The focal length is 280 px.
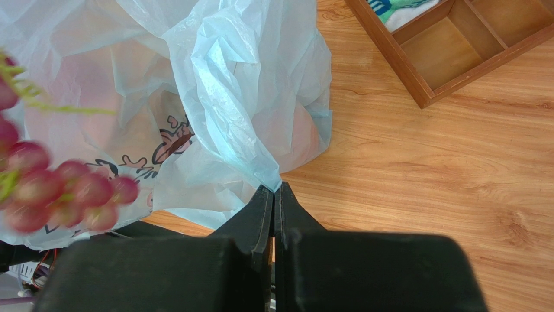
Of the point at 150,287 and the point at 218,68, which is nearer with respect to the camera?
the point at 150,287

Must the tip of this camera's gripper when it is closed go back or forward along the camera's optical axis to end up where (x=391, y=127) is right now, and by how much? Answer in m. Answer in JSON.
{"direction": "forward", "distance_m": 0.210}

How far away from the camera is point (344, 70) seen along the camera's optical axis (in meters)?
0.39

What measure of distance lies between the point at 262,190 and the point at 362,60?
0.32 metres

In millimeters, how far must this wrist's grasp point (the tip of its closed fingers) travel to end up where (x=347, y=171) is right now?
242

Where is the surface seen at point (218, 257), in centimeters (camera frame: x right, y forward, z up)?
(-0.7, 3.5, -1.3)

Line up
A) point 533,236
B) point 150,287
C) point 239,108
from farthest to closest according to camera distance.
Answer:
point 533,236
point 239,108
point 150,287

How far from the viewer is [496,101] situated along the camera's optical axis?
0.33 metres

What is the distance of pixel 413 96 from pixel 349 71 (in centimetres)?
9.0

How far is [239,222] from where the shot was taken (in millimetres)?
91

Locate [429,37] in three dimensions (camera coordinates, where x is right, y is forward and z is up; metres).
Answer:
(0.199, 0.354, 0.150)

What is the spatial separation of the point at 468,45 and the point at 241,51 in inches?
13.46

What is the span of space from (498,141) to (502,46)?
0.11 m

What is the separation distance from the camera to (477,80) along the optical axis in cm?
33.6

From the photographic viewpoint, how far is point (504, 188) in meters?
0.32

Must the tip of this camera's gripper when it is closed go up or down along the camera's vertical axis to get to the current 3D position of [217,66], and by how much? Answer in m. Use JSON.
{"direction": "up", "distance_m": 0.059}

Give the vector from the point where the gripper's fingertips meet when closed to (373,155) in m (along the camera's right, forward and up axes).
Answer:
(0.131, 0.213, 0.016)

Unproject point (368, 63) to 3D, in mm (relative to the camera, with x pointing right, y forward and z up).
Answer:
(129, 377, 125)

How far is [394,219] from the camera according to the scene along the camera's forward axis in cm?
34.7

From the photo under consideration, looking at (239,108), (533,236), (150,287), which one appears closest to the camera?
(150,287)

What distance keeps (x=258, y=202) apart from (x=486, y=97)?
0.35m

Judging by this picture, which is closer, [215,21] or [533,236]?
[215,21]

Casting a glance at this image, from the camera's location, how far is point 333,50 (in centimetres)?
39.3

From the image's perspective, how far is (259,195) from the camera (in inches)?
4.79

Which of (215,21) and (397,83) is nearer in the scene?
(215,21)

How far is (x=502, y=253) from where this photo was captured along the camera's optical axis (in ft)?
1.02

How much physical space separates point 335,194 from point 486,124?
0.647 feet
